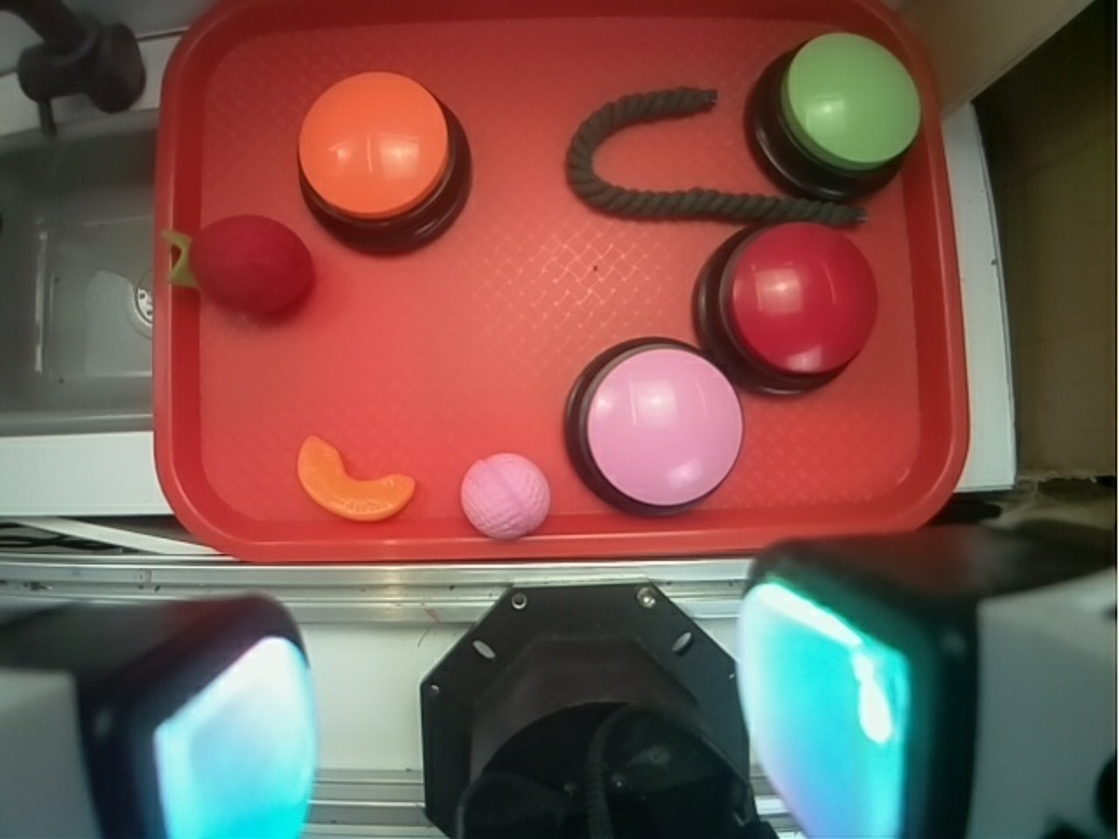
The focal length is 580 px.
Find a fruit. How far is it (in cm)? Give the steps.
Position in the image: (355, 499)
Edge pixels: (298, 463), (400, 507)
Span in the image = sqrt((400 - 298)^2 + (507 - 463)^2) = 111 px
Physical span: about 5.6 cm
Distance from the camera = focal length * physical span / span in the image = 580 * 5.6 / 111 = 29.3 cm
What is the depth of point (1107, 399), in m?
0.273
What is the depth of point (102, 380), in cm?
31.5
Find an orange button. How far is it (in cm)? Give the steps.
Position in the image: (375, 140)
Edge pixels: (299, 145), (448, 145)
Span in the image = 448 - 299 = 149 px
Physical span: about 6.9 cm
Distance from the camera = focal length * physical span / span in the image = 580 * 6.9 / 149 = 26.9 cm
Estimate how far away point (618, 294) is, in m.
0.295
